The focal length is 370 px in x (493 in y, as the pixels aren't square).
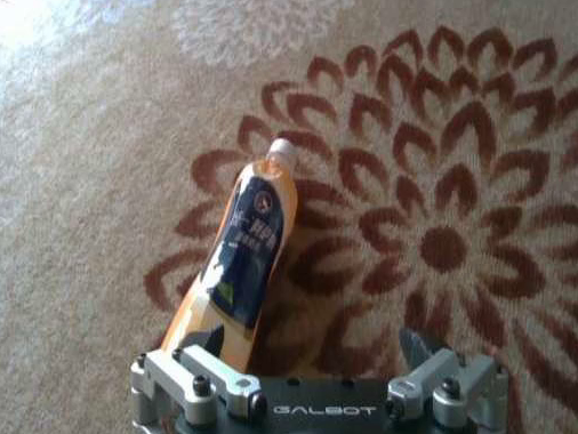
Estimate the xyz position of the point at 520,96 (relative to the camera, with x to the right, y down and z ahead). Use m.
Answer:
(0.262, -0.103, 0.414)

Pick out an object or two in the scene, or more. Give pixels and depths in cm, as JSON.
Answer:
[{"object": "orange bottle", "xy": [241, 249], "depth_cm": 30.7}]

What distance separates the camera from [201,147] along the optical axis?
474 mm

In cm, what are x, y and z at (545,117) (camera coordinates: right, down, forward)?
(27.7, -8.1, 39.3)

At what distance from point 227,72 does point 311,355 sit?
0.360 m

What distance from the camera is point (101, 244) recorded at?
423mm

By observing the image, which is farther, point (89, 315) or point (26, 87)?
point (26, 87)

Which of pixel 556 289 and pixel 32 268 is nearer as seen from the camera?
pixel 556 289

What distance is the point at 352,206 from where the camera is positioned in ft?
1.255

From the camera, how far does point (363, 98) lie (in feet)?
1.520

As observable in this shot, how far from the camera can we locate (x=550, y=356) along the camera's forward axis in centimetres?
27.8

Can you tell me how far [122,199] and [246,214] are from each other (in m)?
0.213

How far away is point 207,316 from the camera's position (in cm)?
27.9

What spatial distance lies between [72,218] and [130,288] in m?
0.134

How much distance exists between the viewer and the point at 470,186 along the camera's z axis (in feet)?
1.202

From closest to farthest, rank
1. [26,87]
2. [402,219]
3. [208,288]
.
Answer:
[208,288]
[402,219]
[26,87]

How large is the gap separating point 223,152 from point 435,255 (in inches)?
10.42

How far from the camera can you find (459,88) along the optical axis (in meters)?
0.440
